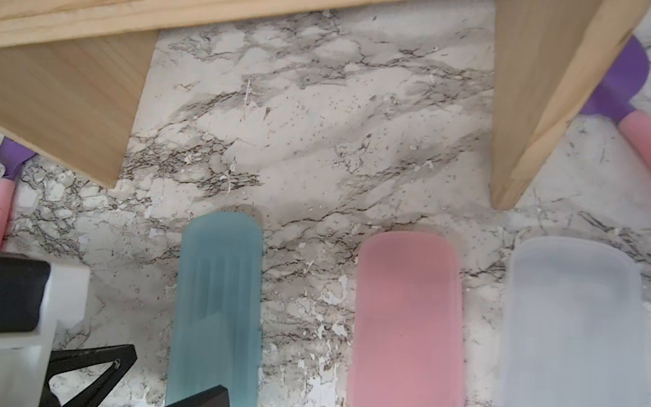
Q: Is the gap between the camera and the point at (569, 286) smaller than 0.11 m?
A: nope
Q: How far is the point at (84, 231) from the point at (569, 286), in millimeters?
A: 440 mm
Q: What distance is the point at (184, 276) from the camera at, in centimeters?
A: 33.0 cm
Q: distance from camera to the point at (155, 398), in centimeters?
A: 31.0 cm
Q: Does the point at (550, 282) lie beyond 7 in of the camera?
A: yep
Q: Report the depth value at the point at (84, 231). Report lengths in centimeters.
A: 38.5 cm
